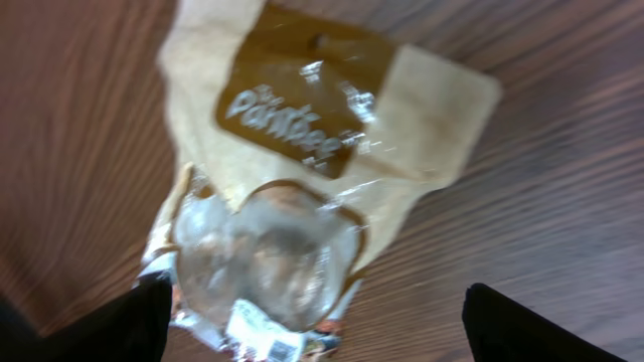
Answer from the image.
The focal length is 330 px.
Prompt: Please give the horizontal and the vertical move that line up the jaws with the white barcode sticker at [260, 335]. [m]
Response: The move is 0.037 m to the left and 0.101 m down.

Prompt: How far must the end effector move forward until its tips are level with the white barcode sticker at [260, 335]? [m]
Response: The white barcode sticker at [260, 335] is 0.071 m ahead.

